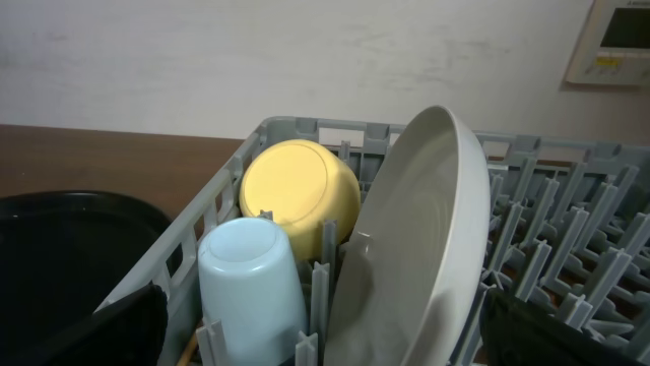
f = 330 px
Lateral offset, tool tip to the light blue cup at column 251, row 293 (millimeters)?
With respect to the gripper tips, the lateral displacement of the light blue cup at column 251, row 293 is 41 mm left.

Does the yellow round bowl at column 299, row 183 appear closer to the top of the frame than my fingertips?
Yes.

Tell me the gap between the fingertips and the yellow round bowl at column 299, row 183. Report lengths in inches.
The distance from the fingertips to the yellow round bowl at column 299, row 183 is 8.0 in.

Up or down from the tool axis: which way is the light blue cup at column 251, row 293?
To aim directly at the light blue cup at column 251, row 293, the end effector must shift, in its own frame, down.

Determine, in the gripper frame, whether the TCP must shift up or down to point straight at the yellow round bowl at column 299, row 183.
In the end effector's frame, pointing straight at the yellow round bowl at column 299, row 183 requires the gripper to move down.

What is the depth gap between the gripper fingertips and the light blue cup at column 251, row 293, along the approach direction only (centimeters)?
The forward distance from the fingertips along the gripper's axis to the light blue cup at column 251, row 293 is 7.3 cm.

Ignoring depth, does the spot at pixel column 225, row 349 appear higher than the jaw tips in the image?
No.

